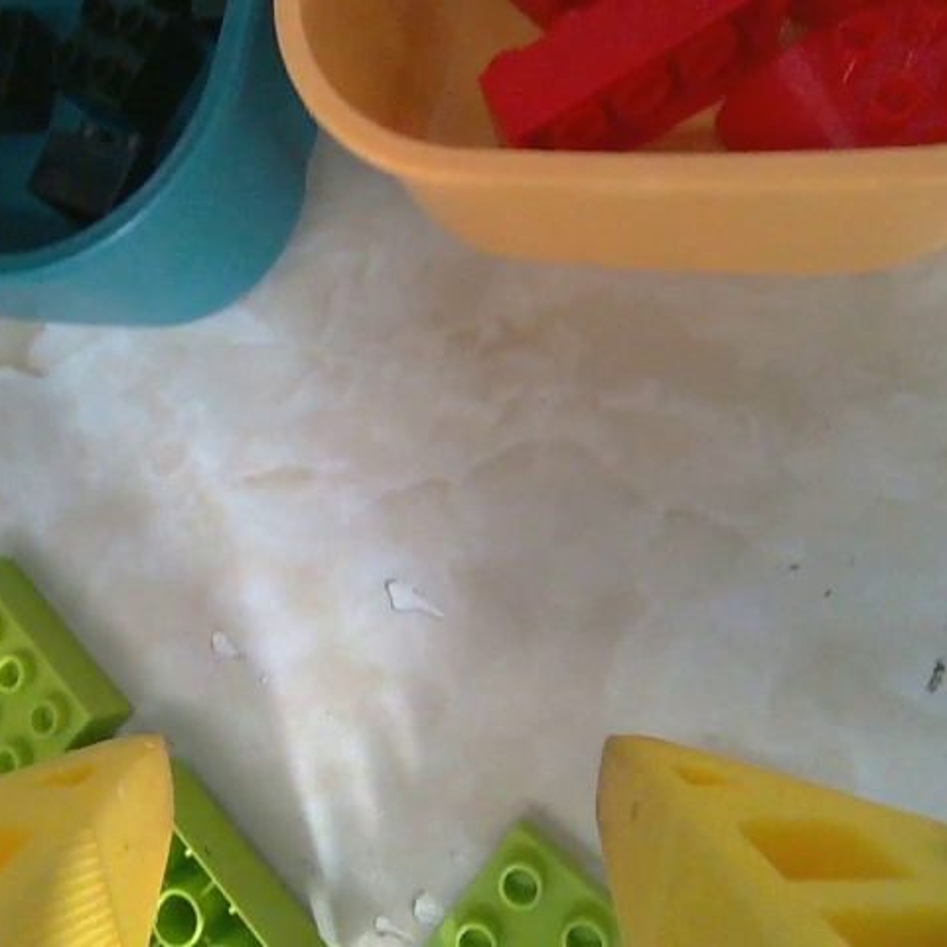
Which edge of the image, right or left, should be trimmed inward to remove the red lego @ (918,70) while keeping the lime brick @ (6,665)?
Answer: Right
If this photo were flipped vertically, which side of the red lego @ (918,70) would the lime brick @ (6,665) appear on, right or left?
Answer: Left
